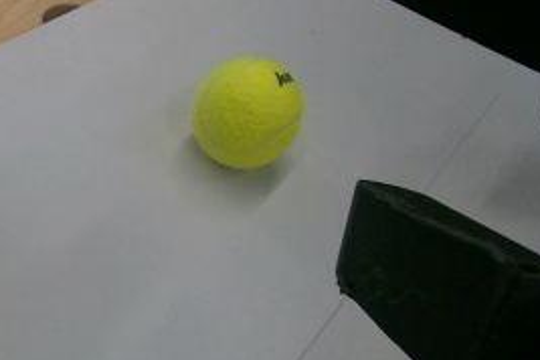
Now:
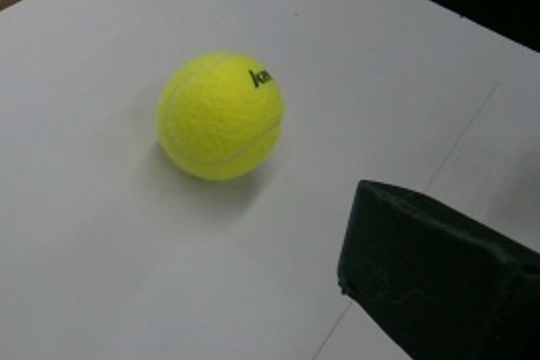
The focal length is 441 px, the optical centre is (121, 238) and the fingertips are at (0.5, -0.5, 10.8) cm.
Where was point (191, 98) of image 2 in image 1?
[224, 93]
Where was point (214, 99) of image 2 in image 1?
[244, 95]
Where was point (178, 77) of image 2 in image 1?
[213, 76]
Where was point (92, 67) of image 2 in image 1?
[129, 71]
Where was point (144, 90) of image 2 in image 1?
[177, 91]
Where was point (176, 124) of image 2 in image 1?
[210, 116]
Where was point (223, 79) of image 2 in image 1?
[252, 78]
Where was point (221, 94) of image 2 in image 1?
[250, 90]
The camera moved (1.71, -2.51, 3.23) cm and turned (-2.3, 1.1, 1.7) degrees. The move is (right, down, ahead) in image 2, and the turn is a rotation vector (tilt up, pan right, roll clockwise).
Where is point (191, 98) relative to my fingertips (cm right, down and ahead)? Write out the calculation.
Same point in image 1: (224, 93)
Lens distortion: small
With the camera's turn undone = (224, 93) rotated by (2.3, -1.1, -1.7) degrees = (212, 71)
Parallax in y = 71 - 98 = -27 px
Pixels from centre = 71 - 238 = -167 px
Depth = (focal length * move down - pixels from centre * move ahead) / parallax = (441 * (-2.51) - (-167) * 3.23) / (-27) = (-1106.91 - (-539.41)) / (-27) = -567.5 / (-27) = 21.0 cm
Right of the camera = (x - centre x) * depth / focal length = (191 - 121) * 21.0 / 441 = 3.3 cm
Down from the camera = (y - centre y) * depth / focal length = (98 - 238) * 21.0 / 441 = -6.7 cm
From the fingertips = (right, down, depth) - fingertips = (3.3, -6.7, 21.0) - (0.5, -0.5, 10.8) = (2.8, -6.2, 10.2) cm
Is that point where the fingertips would close? no
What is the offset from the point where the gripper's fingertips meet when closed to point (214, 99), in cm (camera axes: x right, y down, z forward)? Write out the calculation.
Same point in image 1: (244, 95)
Lens distortion: small
With the camera's turn undone = (244, 95) rotated by (2.3, -1.1, -1.7) degrees = (232, 72)
Parallax in y = 72 - 99 = -27 px
Pixels from centre = 72 - 238 = -166 px
Depth = (focal length * move down - pixels from centre * move ahead) / parallax = (441 * (-2.51) - (-166) * 3.23) / (-27) = (-1106.91 - (-536.18)) / (-27) = -570.73 / (-27) = 21.1 cm
Right of the camera = (x - centre x) * depth / focal length = (214 - 121) * 21.1 / 441 = 4.4 cm
Down from the camera = (y - centre y) * depth / focal length = (99 - 238) * 21.1 / 441 = -6.7 cm
From the fingertips = (right, down, depth) - fingertips = (4.4, -6.7, 21.1) - (0.5, -0.5, 10.8) = (3.9, -6.2, 10.3) cm
Is that point where the fingertips would close? no
